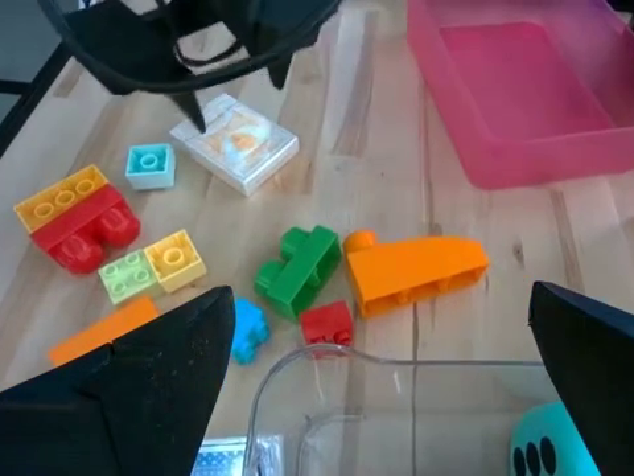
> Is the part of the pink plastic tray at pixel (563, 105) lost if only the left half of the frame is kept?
yes
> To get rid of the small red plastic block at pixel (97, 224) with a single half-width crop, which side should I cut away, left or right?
left
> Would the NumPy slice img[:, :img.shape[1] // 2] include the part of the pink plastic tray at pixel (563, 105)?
no
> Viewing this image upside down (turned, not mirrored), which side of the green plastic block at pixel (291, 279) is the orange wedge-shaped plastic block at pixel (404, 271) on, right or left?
left
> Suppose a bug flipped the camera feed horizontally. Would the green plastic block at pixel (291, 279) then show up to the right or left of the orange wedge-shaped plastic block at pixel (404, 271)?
right
